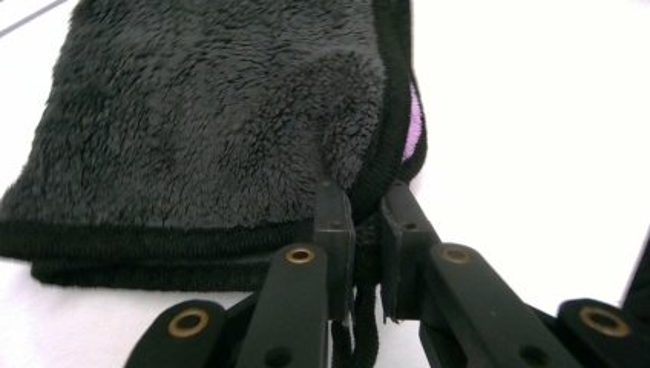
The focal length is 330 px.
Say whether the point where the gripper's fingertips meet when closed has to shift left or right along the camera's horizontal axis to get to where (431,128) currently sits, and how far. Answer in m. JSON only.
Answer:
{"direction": "right", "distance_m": 0.040}

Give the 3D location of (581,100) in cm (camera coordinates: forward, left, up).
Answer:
(17.1, -13.3, 4.3)

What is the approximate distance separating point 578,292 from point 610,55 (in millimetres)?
138

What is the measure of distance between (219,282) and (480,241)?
0.104 m

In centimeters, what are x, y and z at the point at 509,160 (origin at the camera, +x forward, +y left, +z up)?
(15.3, -8.5, 1.1)

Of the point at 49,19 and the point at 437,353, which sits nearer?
the point at 437,353

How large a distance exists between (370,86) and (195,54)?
0.065 meters

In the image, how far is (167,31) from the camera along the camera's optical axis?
4.98 inches

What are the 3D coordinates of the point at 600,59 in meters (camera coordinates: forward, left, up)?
(0.183, -0.152, 0.069)

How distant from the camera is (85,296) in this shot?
109 mm

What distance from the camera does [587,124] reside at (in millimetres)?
165

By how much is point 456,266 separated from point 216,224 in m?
0.062

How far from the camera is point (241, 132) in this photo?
0.102 m

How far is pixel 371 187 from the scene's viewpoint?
97mm

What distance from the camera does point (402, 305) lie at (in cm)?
7.9

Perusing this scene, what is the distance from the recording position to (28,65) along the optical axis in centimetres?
14.9

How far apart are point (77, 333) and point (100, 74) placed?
8.8 cm

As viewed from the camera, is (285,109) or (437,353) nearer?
(437,353)

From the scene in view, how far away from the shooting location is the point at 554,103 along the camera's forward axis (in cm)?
16.8

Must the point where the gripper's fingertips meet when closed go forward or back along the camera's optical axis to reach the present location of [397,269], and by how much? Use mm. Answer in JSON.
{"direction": "back", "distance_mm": 35}

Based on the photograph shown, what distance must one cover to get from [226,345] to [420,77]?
151 mm

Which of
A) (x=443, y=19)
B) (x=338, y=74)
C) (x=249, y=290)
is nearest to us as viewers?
(x=249, y=290)

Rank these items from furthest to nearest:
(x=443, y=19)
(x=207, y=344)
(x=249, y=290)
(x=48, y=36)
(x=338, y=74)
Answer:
(x=443, y=19), (x=48, y=36), (x=338, y=74), (x=249, y=290), (x=207, y=344)

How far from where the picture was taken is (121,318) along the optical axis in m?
0.106

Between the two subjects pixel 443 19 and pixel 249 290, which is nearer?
pixel 249 290

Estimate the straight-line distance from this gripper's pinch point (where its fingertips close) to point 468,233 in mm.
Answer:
57

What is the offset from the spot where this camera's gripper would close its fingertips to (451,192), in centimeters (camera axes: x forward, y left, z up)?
(3.1, -4.5, 0.4)
